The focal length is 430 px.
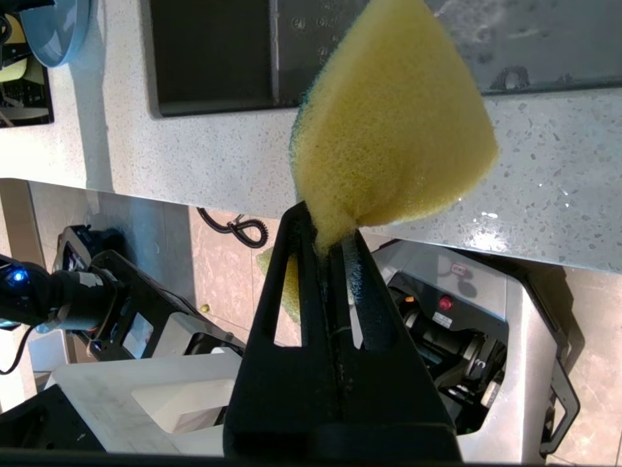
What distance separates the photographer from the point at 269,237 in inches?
65.70

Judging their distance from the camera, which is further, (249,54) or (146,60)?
(249,54)

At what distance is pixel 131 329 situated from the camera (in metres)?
0.616

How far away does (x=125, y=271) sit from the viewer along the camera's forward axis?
0.650m

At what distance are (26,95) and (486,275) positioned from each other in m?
0.973

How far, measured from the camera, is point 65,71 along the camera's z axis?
631 mm

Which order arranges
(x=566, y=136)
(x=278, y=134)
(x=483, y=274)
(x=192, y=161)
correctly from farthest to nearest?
1. (x=483, y=274)
2. (x=192, y=161)
3. (x=278, y=134)
4. (x=566, y=136)

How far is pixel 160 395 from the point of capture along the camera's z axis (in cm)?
37.5

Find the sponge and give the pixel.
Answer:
[395,130]

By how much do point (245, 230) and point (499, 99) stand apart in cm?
154.3

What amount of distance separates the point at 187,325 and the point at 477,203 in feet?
1.335

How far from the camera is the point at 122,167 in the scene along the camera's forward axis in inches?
22.55

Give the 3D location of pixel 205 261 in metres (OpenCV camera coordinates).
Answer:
(-0.501, 0.134, 1.981)

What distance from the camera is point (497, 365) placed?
1.075m

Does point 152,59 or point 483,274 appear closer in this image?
point 152,59

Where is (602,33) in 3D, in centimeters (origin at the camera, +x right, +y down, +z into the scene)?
(25.9, -17.8, 40.1)

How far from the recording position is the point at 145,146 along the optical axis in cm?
52.7

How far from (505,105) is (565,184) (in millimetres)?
58
